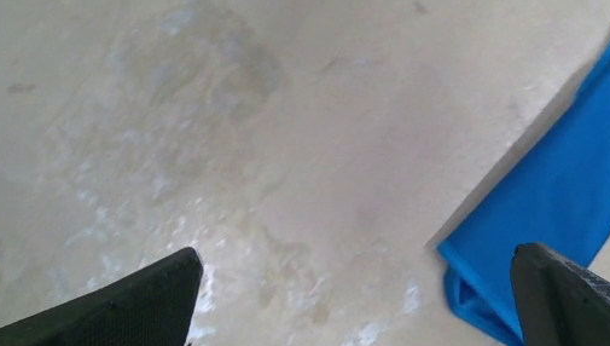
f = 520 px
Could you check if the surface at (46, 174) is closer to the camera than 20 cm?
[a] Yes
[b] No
b
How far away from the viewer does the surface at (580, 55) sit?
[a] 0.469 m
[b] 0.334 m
b
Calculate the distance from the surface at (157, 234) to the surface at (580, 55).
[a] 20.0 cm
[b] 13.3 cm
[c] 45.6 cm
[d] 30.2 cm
d
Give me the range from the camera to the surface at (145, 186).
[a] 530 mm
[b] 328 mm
b
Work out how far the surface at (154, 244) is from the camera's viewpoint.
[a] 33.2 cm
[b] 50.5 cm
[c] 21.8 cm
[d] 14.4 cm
a
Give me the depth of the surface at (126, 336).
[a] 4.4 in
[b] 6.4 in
a
